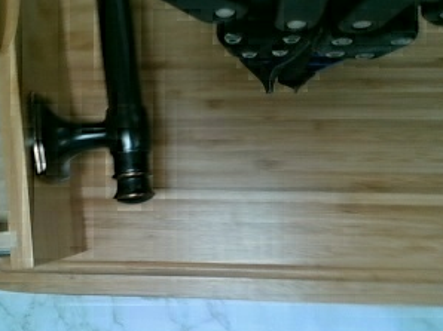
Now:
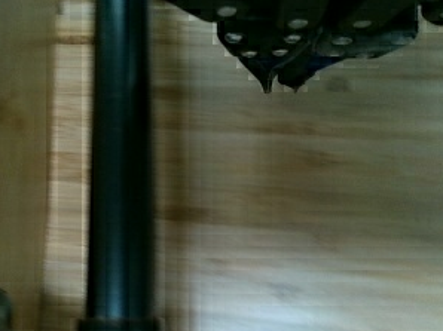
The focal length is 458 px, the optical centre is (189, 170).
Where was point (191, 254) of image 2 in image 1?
[161, 89]
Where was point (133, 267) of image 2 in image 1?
[131, 84]
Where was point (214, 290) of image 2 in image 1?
[177, 108]
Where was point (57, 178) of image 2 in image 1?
[72, 50]
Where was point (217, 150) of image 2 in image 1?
[172, 24]
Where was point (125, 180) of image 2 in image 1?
[121, 39]
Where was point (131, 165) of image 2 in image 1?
[124, 31]
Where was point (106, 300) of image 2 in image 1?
[120, 100]
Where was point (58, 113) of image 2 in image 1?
[66, 6]
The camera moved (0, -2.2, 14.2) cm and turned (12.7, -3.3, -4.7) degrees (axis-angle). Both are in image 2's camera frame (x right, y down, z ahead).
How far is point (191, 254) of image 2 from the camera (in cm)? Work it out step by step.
Same point in image 1: (161, 89)
Lens distortion: small
Without the rotation = (161, 89) rotated by (-12.7, 3.3, 4.7) degrees = (190, 190)
Parallax in y = 190 - 254 = -64 px
Pixels from centre = 190 - 170 = 20 px
Depth = (focal length * move down - pixels from centre * move ahead) / parallax = (458 * (-2.2) - 20 * 14.2) / (-64) = (-1007.6 - 284) / (-64) = -1291.6 / (-64) = 20.2 cm
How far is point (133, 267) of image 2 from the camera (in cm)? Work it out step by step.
Same point in image 1: (131, 84)
Lens distortion: small
Without the rotation = (131, 84) rotated by (-12.7, 3.3, 4.7) degrees = (161, 183)
Parallax in y = 183 - 267 = -84 px
Pixels from centre = 183 - 170 = 13 px
Depth = (focal length * move down - pixels from centre * move ahead) / parallax = (458 * (-2.2) - 13 * 14.2) / (-84) = (-1007.6 - 184.6) / (-84) = -1192.2 / (-84) = 14.2 cm
